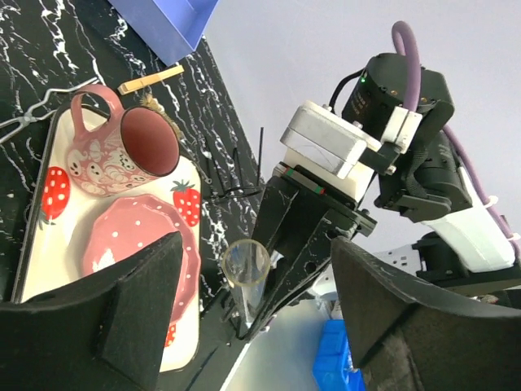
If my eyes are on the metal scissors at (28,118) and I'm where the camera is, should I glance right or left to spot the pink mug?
Right.
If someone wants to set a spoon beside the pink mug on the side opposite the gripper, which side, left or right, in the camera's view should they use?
Left.
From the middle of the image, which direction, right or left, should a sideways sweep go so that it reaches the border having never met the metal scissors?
Right.
